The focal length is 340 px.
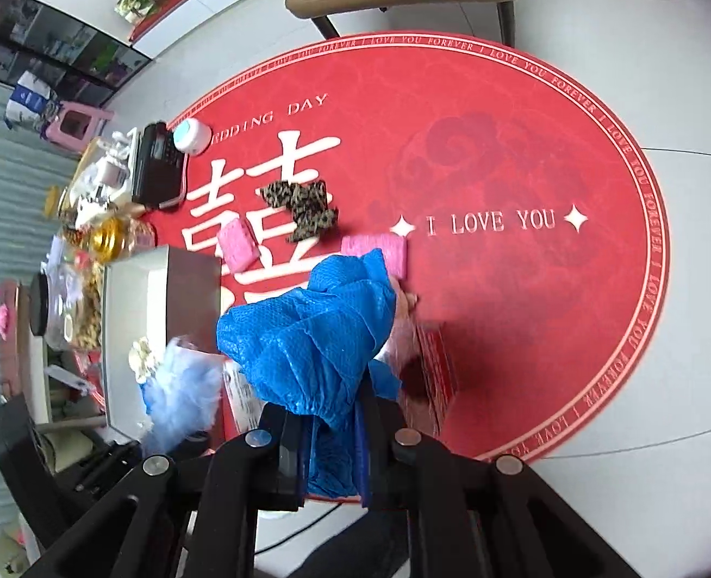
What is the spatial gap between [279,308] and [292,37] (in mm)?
1411

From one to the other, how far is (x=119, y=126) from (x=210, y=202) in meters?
1.869

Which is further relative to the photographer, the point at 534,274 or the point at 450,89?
the point at 450,89

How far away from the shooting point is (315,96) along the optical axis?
427 mm

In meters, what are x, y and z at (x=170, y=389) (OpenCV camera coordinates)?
(-0.125, 0.070, 0.197)

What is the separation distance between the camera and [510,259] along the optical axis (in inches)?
12.38

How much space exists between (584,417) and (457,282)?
7.91 inches

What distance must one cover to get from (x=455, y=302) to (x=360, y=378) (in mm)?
254

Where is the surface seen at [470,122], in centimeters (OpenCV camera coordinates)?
(13.7, -19.2, 33.9)

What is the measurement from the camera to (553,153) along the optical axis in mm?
301

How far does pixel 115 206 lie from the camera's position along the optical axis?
0.476 m

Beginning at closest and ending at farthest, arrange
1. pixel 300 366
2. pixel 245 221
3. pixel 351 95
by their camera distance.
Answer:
pixel 300 366, pixel 351 95, pixel 245 221

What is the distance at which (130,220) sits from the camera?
1.636 ft

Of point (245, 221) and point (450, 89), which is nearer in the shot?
point (450, 89)

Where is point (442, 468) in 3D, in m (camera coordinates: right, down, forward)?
(0.020, 0.040, 0.067)

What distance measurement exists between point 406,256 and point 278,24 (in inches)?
54.04

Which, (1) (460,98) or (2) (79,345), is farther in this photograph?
(2) (79,345)

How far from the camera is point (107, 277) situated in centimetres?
44.9

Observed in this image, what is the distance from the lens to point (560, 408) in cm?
27.8

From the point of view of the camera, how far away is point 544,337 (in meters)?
0.294

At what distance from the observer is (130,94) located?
1.539 m

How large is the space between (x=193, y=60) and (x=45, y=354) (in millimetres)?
1597

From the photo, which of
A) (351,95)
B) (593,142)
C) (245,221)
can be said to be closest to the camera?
(593,142)
